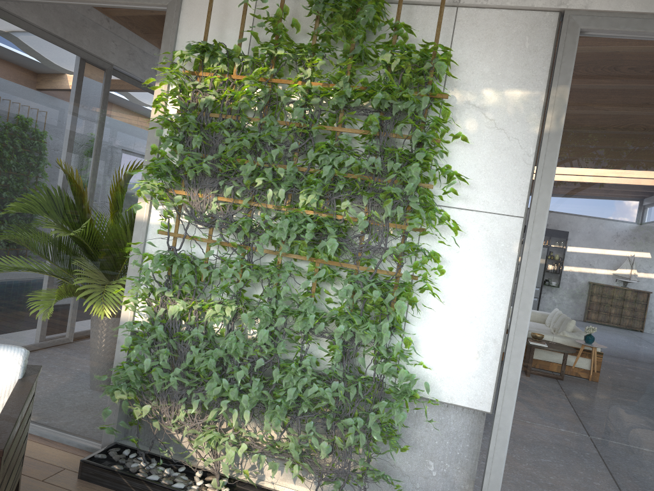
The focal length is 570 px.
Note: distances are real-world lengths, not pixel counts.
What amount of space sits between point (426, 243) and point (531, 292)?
1.76 ft

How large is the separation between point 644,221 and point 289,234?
163 cm

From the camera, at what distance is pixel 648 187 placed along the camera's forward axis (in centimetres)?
254

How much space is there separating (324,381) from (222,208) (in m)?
1.03

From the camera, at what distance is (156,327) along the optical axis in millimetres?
2921

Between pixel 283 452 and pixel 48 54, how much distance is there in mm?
2695

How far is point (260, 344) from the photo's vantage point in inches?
112

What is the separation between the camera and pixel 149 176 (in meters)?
3.00

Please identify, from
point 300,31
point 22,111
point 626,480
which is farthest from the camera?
point 22,111

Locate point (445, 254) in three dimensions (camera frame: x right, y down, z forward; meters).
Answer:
(0.58, 0.05, 2.76)

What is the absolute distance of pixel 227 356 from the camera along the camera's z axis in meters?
2.90

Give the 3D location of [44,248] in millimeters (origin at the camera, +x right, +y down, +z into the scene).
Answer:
(-1701, 17, 3408)

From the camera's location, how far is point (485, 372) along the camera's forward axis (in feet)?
8.86

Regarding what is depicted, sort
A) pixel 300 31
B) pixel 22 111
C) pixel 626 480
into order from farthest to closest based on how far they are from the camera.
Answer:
pixel 22 111 → pixel 300 31 → pixel 626 480

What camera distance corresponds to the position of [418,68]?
8.52 feet

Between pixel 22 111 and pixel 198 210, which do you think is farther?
pixel 22 111

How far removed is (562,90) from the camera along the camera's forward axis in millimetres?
2604

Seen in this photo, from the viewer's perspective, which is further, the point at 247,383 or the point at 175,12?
the point at 175,12

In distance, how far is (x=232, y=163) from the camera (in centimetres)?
291

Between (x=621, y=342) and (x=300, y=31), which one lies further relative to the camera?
(x=300, y=31)

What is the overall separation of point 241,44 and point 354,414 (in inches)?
76.4

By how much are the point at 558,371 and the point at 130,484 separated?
2.17 metres

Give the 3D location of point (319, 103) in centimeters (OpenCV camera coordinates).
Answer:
(-4, -70, 278)
